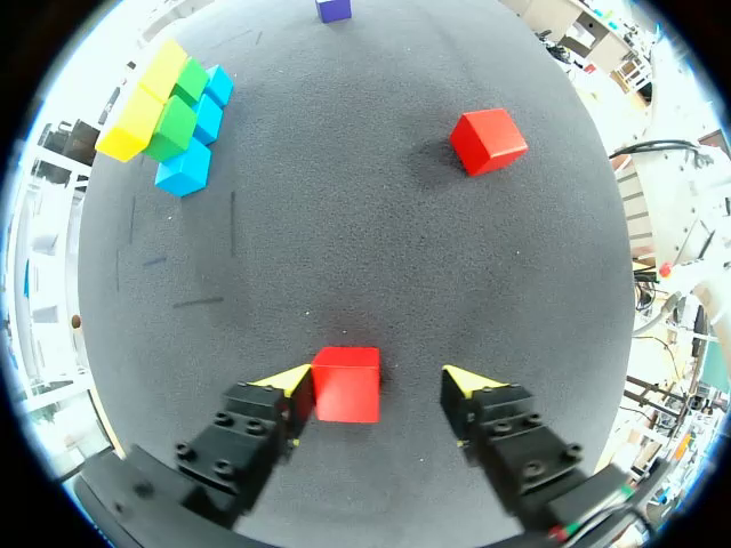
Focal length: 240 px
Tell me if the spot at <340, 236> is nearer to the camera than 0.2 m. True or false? True.
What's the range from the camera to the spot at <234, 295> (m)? 0.127
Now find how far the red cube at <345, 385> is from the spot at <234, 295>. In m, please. 0.087
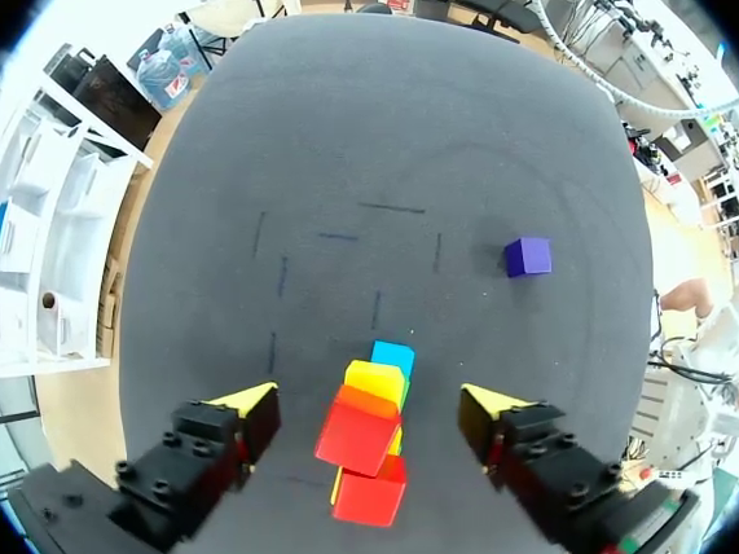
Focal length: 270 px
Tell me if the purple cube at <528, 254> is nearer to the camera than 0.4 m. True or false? True.
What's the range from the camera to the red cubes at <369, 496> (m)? 0.095
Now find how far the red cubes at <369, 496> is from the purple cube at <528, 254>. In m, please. 0.207
